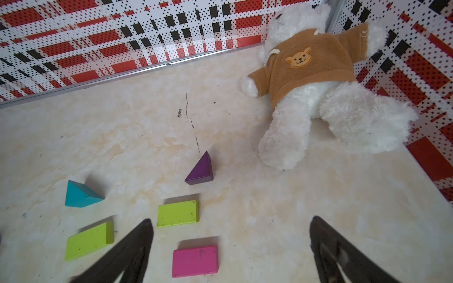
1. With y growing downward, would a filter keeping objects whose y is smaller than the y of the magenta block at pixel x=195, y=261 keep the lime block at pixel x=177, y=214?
yes
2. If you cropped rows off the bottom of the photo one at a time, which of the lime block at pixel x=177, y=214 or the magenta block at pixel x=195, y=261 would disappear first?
the magenta block
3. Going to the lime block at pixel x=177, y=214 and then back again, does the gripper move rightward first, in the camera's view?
no
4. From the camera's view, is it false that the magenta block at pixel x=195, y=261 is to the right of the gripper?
yes
